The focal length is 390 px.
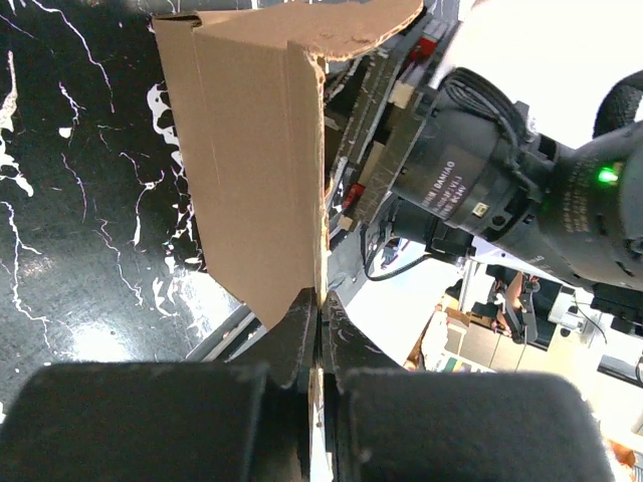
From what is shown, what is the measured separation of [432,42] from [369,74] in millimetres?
35

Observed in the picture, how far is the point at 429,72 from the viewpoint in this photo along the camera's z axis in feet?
0.511

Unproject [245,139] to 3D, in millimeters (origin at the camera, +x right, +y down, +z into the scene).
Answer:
(-35, -48, 179)

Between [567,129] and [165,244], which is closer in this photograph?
[165,244]

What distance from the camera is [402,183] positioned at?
19.2 centimetres

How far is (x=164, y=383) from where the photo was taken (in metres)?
0.033

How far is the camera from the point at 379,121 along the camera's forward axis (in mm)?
178

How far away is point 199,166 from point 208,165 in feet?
0.054

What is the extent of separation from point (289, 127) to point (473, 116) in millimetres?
91

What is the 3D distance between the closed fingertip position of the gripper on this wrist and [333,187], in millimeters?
60

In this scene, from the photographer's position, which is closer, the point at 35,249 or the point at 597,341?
the point at 35,249

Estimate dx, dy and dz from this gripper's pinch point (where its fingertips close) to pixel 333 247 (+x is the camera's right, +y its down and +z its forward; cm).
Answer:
(1.4, -1.6, 33.9)

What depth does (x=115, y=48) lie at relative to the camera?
0.674 feet

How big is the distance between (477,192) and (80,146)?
0.203 m

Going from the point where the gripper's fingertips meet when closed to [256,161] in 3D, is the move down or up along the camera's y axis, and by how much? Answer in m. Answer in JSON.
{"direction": "up", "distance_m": 0.057}

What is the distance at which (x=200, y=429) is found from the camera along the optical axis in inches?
1.20

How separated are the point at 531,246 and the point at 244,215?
145 millimetres

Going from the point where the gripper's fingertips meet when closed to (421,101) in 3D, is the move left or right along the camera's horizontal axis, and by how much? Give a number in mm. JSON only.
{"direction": "right", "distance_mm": 41}

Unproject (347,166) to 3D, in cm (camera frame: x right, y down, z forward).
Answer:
(1.2, -3.8, 18.8)

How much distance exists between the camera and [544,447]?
0.030m

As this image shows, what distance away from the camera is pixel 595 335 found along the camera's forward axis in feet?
3.327

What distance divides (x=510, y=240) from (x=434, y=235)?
1.253ft

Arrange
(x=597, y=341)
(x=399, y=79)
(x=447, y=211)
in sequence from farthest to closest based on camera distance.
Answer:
(x=597, y=341) > (x=447, y=211) > (x=399, y=79)

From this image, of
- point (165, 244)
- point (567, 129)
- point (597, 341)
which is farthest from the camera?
point (597, 341)

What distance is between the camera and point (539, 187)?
0.172 meters

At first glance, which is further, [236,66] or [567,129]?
[567,129]

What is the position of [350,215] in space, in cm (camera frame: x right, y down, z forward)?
(1.4, -1.5, 20.6)
